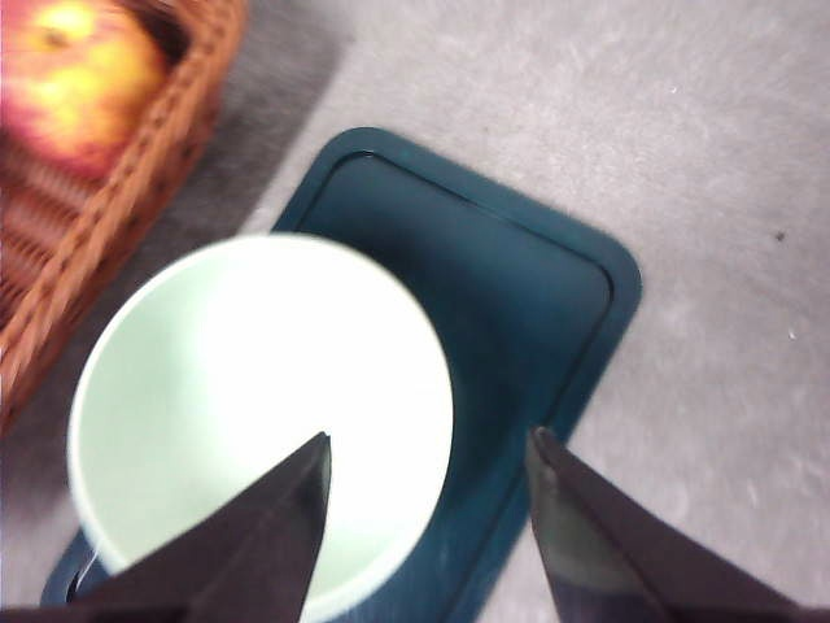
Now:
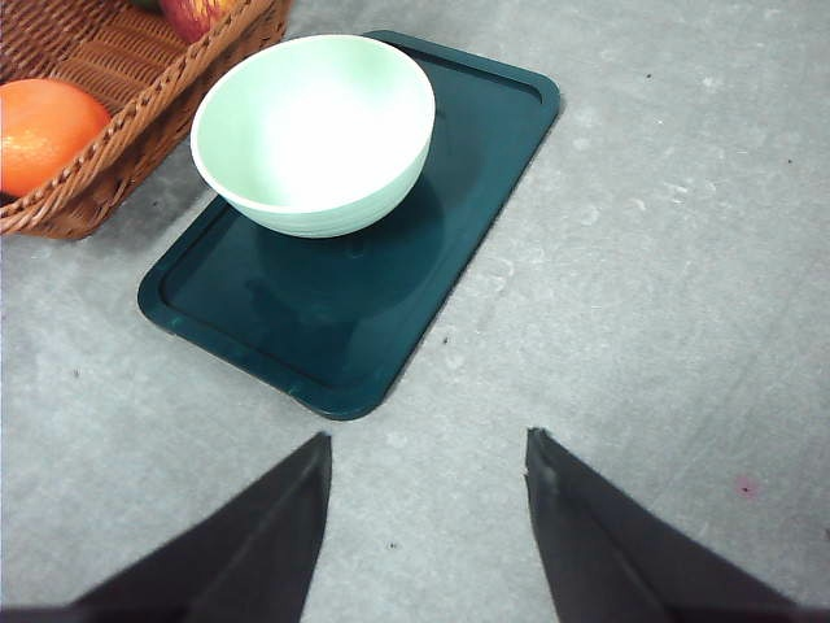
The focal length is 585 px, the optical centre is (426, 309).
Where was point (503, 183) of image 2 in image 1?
hidden
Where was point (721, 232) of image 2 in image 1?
out of view
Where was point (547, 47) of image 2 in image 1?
[625, 166]
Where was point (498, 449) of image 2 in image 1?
out of view
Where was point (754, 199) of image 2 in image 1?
out of view
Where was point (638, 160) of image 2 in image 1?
[754, 406]
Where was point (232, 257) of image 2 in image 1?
hidden
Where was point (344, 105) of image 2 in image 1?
[311, 339]
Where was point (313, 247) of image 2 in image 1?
hidden
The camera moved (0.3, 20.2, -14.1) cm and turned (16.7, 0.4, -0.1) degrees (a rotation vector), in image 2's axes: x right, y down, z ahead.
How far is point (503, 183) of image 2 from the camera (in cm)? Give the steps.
Match in image 1: hidden, so can't triangulate
Estimated depth ≈ 35.8 cm
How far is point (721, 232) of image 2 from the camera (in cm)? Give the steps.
Match in image 1: out of view, so can't triangulate
Estimated depth ≈ 33.6 cm
